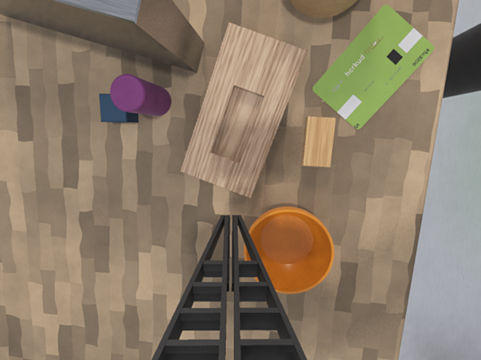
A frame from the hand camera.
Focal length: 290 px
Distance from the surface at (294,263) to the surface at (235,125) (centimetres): 13.9
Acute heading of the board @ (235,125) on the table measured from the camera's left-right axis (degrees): 70
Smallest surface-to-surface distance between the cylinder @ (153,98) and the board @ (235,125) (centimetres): 3.0
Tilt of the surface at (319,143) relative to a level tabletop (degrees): 0
